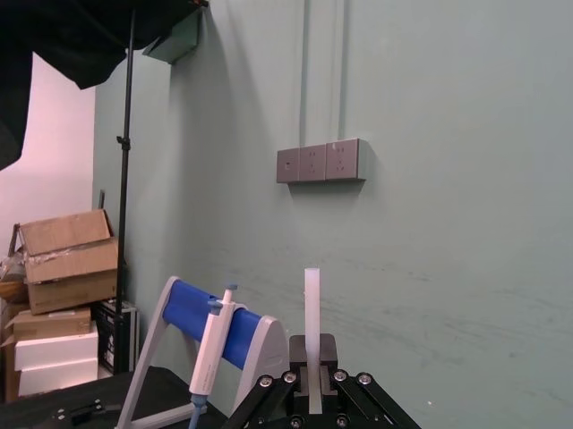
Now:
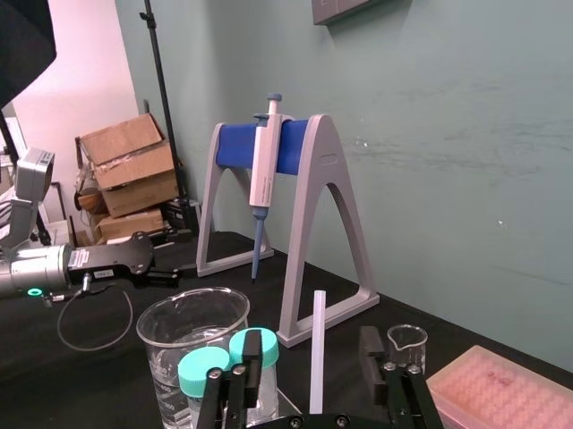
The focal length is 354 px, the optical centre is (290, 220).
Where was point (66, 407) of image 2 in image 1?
out of view
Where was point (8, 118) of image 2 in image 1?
out of view
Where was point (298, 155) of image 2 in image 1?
[245, 352]
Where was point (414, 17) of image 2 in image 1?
[362, 202]
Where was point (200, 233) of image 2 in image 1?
[133, 384]
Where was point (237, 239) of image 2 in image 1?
[170, 380]
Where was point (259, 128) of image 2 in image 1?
[211, 315]
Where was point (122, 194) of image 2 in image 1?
[51, 288]
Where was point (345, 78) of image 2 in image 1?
[298, 232]
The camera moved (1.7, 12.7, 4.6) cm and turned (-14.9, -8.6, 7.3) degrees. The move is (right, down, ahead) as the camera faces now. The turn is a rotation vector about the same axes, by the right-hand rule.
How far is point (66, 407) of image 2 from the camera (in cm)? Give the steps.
In image 1: out of view, so can't triangulate
Depth by eye ~ 37.0 cm
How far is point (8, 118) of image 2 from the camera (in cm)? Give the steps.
In image 1: out of view, so can't triangulate
Depth by eye ~ 211.2 cm
